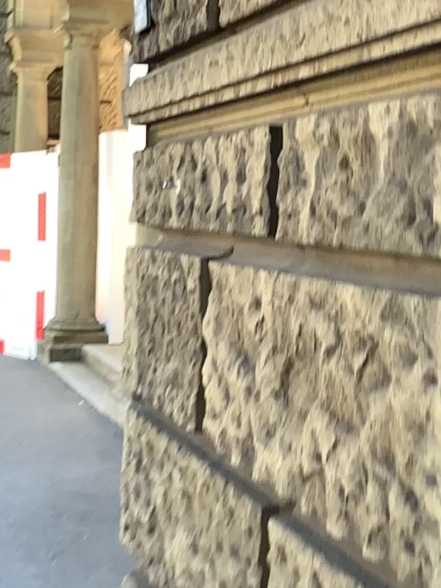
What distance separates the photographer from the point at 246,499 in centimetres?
224

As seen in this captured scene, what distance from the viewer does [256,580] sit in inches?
85.8

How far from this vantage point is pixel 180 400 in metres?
2.69

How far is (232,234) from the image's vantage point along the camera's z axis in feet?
7.67

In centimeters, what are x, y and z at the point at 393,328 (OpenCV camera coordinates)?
(27, 5, 161)

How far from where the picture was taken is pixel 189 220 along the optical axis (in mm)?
2589

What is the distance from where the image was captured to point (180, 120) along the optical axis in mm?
2615

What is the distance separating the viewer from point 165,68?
275 cm

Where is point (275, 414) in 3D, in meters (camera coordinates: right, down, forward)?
(0.11, 0.25, 2.08)

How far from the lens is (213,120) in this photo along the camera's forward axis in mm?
2416

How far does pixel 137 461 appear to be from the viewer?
3168 mm

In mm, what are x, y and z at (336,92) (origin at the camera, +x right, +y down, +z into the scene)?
(220, -384, 1914)
